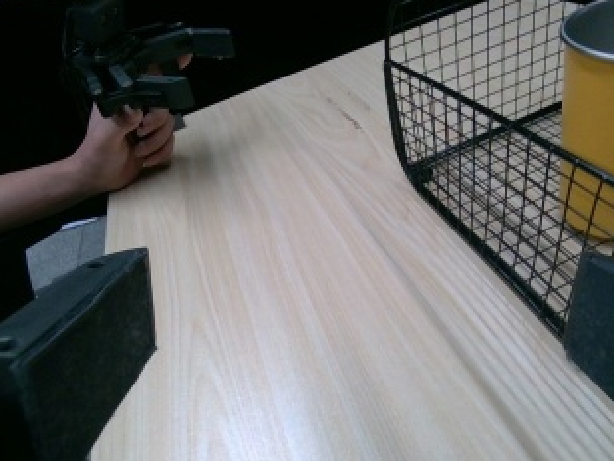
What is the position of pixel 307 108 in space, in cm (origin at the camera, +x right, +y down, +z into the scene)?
(0.0, -13.9, 49.3)

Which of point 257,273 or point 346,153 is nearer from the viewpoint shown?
point 257,273

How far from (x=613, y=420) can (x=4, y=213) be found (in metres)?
0.51

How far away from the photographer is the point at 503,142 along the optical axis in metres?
0.35

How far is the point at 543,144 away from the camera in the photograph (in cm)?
17.8

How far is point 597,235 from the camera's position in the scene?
25.1 cm

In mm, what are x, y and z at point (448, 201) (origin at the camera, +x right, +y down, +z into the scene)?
(103, -21, 314)

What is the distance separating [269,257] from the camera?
12.77 inches

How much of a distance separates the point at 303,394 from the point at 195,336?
0.09 metres

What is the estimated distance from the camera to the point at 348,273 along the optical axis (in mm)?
292

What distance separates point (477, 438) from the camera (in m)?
0.20

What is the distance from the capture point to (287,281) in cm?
30.1

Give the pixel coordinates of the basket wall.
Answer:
(481, 150)

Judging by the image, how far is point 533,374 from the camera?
0.21m

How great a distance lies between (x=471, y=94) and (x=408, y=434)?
340 millimetres

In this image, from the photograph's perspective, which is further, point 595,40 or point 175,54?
point 175,54

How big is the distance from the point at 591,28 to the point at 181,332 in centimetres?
30.3

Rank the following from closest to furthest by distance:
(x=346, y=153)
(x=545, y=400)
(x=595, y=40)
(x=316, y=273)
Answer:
(x=545, y=400) → (x=595, y=40) → (x=316, y=273) → (x=346, y=153)
